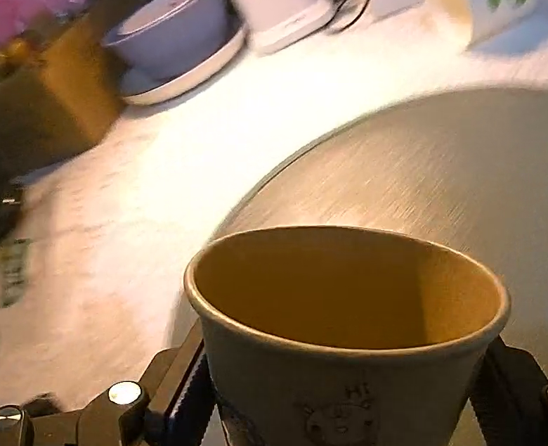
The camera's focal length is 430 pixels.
Need to know if the surface at (x=129, y=349) is further from the camera than the surface at (x=142, y=210). Answer: no
Could you estimate how far the surface at (x=14, y=30) is from the camera in cm? Answer: 45.3 centimetres
Quick one: how much further out is the surface at (x=156, y=160) than the surface at (x=102, y=403) in cm? Answer: 31.3 centimetres
what depth is the surface at (x=402, y=356) at
In cm, please. Answer: 6.4 centimetres
